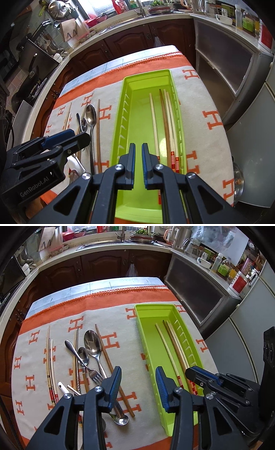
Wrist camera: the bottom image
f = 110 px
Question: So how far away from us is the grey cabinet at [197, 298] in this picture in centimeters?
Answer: 59.3

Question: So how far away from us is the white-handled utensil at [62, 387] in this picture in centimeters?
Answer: 17.4

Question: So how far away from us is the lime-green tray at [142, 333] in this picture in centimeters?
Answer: 21.4

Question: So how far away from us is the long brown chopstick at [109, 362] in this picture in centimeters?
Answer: 22.2

